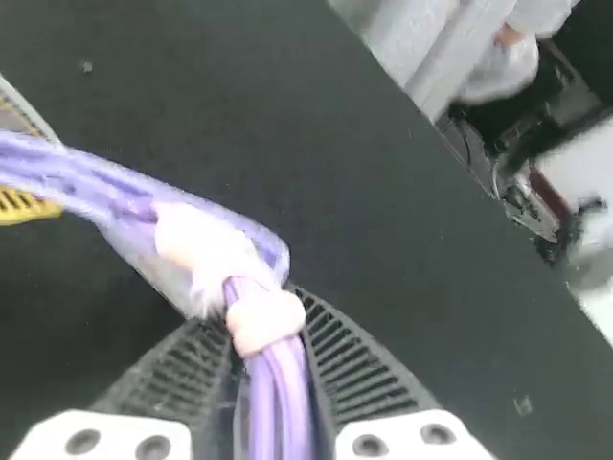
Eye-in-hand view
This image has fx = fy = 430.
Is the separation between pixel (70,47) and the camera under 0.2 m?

No.

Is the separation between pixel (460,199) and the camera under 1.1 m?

Yes.

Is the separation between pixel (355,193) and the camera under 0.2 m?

No.

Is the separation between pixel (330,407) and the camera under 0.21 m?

Yes.

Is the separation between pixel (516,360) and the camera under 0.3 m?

No.

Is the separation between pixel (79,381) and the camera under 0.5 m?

Yes.

